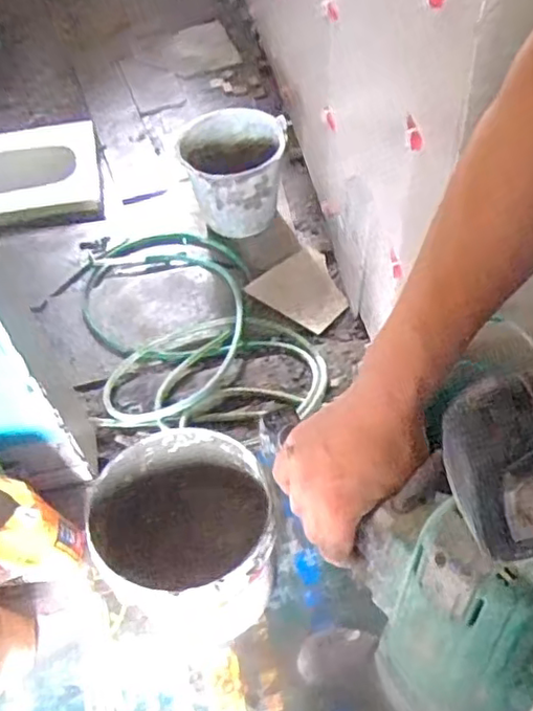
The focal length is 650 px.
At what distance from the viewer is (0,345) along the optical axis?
1097 millimetres

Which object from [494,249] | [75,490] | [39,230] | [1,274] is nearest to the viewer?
[494,249]

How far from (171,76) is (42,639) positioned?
6.791 ft

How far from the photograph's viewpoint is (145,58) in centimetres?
265.4

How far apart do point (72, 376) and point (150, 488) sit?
2.243ft

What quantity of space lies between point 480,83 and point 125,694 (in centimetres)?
113.9

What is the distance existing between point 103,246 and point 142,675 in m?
1.269

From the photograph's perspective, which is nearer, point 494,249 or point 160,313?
point 494,249

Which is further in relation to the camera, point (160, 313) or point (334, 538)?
point (160, 313)

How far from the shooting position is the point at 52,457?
1365mm

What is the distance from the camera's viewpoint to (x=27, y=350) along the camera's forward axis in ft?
5.785

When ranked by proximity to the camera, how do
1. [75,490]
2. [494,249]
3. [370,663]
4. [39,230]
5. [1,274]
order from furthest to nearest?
[39,230]
[1,274]
[75,490]
[370,663]
[494,249]

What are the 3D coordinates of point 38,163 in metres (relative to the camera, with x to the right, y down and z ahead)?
(-0.722, -0.586, 2.245)

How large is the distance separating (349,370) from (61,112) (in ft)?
4.494

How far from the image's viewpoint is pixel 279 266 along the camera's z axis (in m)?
1.944

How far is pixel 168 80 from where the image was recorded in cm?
260.2

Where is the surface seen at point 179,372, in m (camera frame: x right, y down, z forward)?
(-0.227, 0.054, 1.740)

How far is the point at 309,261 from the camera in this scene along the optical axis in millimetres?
1953

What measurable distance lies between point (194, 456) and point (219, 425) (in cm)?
44.2

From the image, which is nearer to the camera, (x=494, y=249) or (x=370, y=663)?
(x=494, y=249)

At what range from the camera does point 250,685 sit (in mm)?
1182

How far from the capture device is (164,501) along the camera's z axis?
1.174m

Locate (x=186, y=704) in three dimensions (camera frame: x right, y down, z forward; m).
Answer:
(-0.152, 0.659, 1.144)
